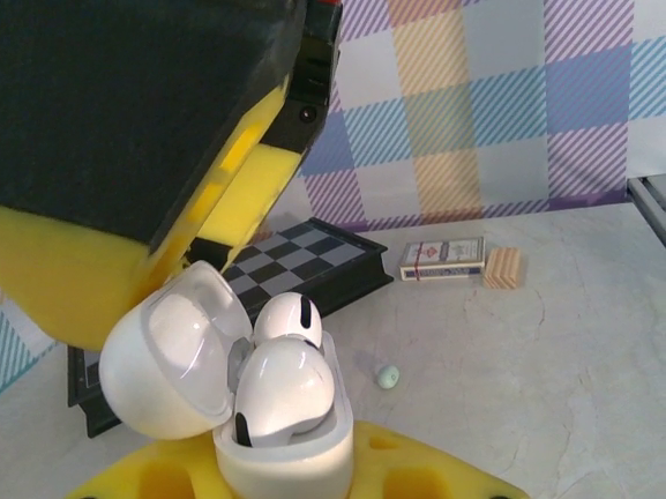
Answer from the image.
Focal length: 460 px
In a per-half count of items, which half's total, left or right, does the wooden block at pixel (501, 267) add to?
Right.
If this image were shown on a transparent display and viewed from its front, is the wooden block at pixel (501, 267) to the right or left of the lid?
Right.
